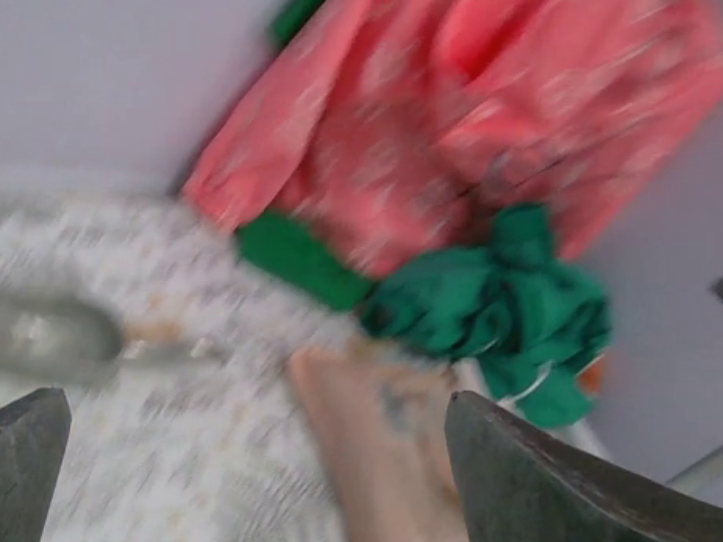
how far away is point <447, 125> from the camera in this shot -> Maybe 735 mm.
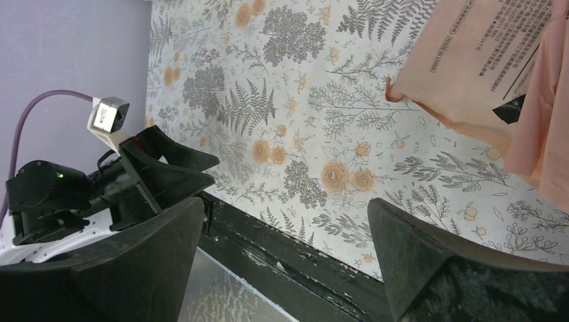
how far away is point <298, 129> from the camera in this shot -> Maybe 427 mm.
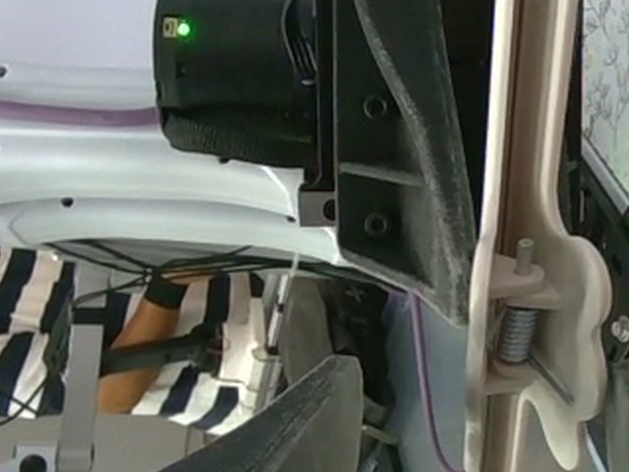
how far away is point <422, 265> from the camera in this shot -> Maybe 184 mm.
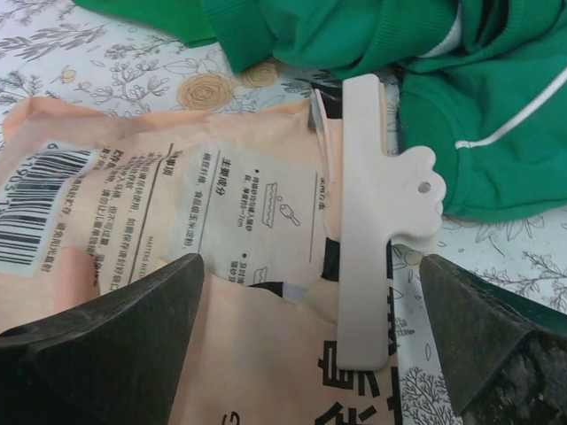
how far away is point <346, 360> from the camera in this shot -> Maybe 144 mm.
